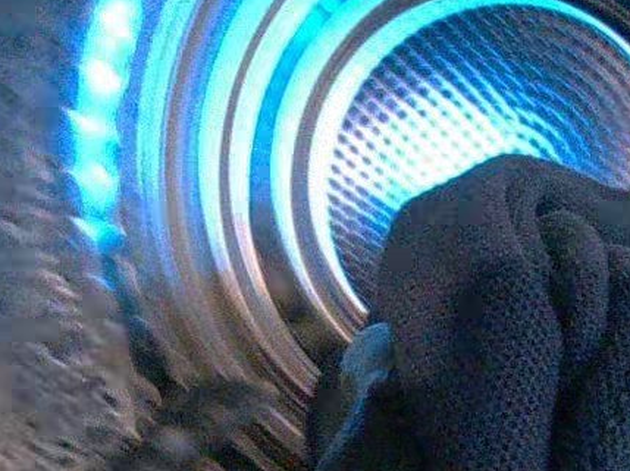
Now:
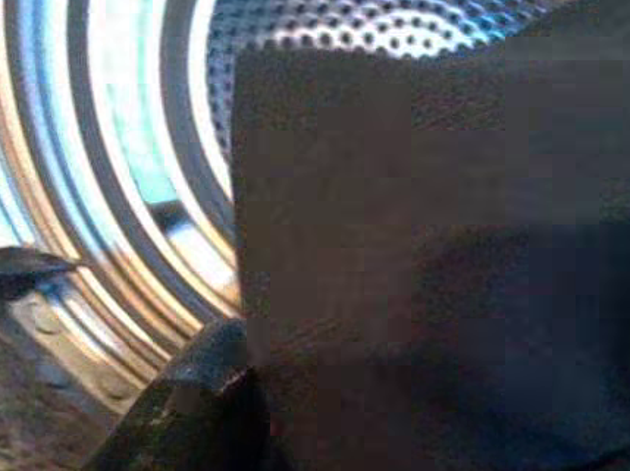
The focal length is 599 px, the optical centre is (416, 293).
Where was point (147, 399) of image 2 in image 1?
on the gripper
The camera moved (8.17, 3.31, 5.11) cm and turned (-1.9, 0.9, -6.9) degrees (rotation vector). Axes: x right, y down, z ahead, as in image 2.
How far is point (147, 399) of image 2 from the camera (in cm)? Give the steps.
Match in image 1: it moves with the camera, so can't triangulate
Depth by eye: about 7.0 cm
